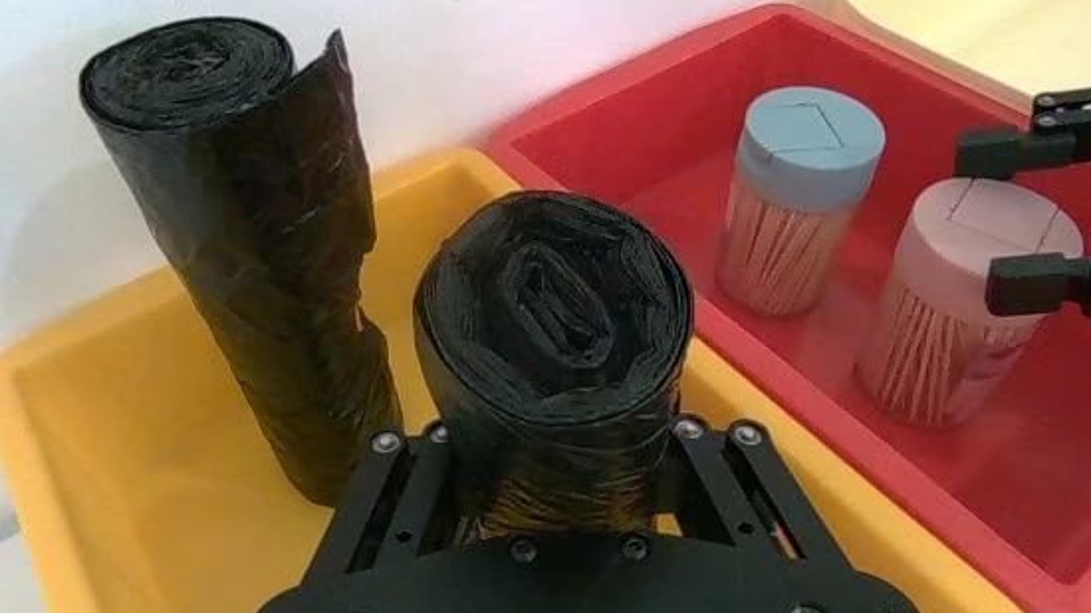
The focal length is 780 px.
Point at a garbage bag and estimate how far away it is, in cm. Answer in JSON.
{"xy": [552, 304], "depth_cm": 13.2}
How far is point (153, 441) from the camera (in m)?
0.270
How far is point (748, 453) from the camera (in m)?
0.144
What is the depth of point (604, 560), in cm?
11.6
